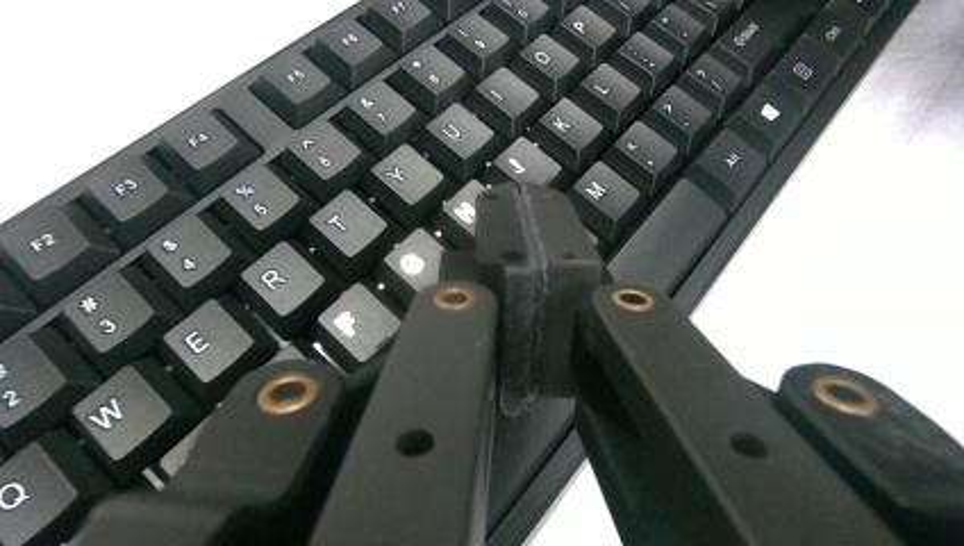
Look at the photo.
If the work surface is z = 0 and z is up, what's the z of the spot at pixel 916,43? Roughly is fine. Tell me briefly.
It's 0 mm up.

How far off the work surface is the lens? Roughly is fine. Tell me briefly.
The camera is at 120 mm.

